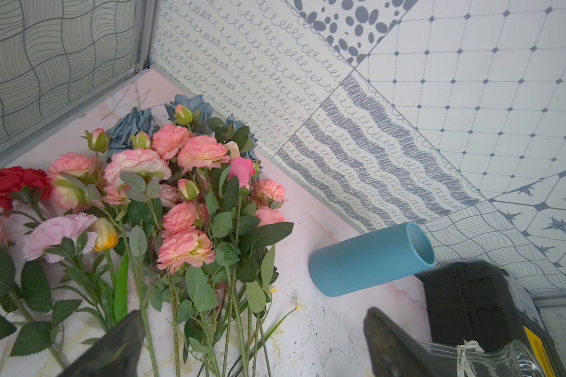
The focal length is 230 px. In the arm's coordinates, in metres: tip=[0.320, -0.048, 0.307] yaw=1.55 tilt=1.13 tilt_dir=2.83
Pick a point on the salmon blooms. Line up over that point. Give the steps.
Salmon blooms: at (185, 205)
Spot straight below the gripper: (145, 343)
Error right in the image ≈ 0.003 m
Error up in the image ≈ 0.159 m
Image right, in the arm's axes = (cos(yaw), sin(yaw)) = (cos(1.55), sin(1.55)) = (0.021, 1.000)
Image up, in the arm's axes = (-sin(yaw), cos(yaw)) = (-1.000, 0.021)
Move = error right * image right + error up * image up = 0.003 * (0.021, 1.000) + 0.159 * (-1.000, 0.021) = (-0.159, 0.006) m
Goal = tip + move = (0.320, -0.048) + (-0.159, 0.006) = (0.161, -0.042) m
Length of the move = sqrt((-0.159)^2 + 0.006^2) = 0.159 m
Lined up before moving (within 0.02 m)? 0.159 >= 0.02, so no
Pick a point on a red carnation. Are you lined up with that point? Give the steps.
Red carnation: at (12, 183)
Spot straight below the gripper: (145, 343)
Error right in the image ≈ -0.190 m
Error up in the image ≈ 0.146 m
Image right, in the arm's axes = (cos(yaw), sin(yaw)) = (cos(1.55), sin(1.55)) = (0.021, 1.000)
Image up, in the arm's axes = (-sin(yaw), cos(yaw)) = (-1.000, 0.021)
Move = error right * image right + error up * image up = -0.190 * (0.021, 1.000) + 0.146 * (-1.000, 0.021) = (-0.150, -0.187) m
Goal = tip + move = (0.320, -0.048) + (-0.150, -0.187) = (0.170, -0.235) m
Length of the move = sqrt((-0.150)^2 + (-0.187)^2) = 0.240 m
Lined up (within 0.02 m)? 0.240 >= 0.02, so no
